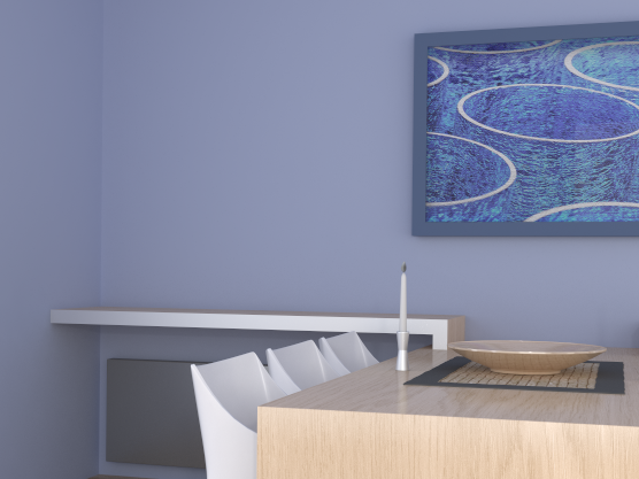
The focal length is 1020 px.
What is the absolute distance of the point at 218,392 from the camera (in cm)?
283

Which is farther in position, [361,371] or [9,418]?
[9,418]

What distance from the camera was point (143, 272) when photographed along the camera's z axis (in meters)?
5.02

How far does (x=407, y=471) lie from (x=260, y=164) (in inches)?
110

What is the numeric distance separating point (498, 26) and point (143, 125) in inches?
69.7

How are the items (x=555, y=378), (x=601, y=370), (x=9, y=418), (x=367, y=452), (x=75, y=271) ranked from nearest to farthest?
(x=367, y=452) < (x=555, y=378) < (x=601, y=370) < (x=9, y=418) < (x=75, y=271)

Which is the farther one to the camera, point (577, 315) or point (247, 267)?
point (247, 267)

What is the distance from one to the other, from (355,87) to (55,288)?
1.66 metres

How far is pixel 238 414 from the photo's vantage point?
9.46 ft

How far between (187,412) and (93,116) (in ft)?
4.99

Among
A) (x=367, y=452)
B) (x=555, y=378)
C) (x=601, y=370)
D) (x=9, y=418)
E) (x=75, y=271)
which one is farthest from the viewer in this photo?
(x=75, y=271)

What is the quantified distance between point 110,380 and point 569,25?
269 cm

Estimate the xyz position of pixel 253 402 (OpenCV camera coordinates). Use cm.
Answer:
(-19, 47, 294)

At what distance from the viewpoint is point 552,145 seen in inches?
173

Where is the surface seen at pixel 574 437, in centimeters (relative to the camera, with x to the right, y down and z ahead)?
(54, 42, 213)

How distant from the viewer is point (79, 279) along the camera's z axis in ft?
16.0

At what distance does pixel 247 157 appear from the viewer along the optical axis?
4.87 meters

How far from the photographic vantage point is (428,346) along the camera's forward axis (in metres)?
4.29

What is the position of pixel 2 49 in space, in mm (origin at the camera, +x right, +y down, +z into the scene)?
(-1327, -793, 4301)

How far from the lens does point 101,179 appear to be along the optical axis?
510cm

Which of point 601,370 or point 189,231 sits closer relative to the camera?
point 601,370

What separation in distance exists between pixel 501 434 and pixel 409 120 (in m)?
2.65

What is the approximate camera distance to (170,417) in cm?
486
